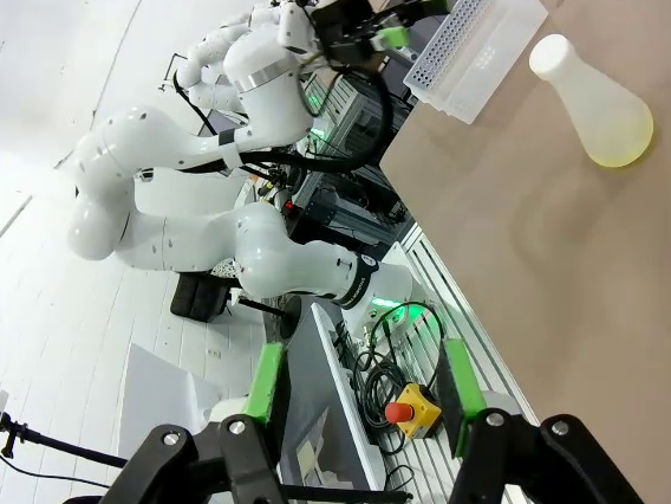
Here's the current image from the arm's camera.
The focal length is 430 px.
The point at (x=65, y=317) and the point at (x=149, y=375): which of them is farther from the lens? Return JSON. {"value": "point at (x=65, y=317)"}
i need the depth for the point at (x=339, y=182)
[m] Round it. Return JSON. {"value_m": 2.3}
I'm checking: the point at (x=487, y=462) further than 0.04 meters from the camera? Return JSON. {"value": true}
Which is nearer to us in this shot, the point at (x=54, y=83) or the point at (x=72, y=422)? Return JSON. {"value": "point at (x=72, y=422)"}
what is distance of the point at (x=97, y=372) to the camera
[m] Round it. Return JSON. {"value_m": 1.9}
